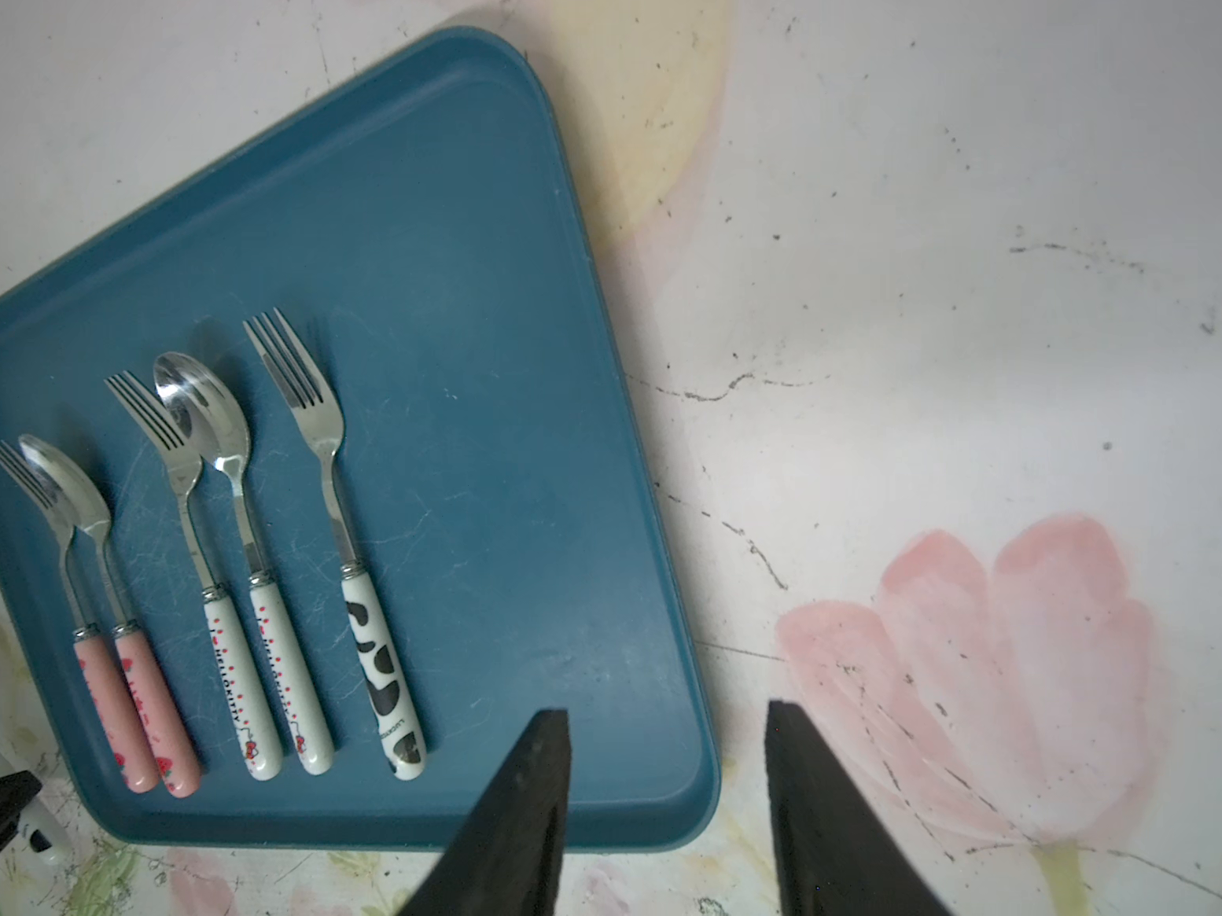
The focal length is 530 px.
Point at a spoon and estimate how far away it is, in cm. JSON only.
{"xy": [200, 402], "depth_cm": 21.5}
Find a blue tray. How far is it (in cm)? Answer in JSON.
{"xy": [394, 219], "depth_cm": 19.5}
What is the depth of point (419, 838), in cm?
23.4
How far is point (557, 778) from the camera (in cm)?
8.7
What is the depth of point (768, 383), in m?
0.17
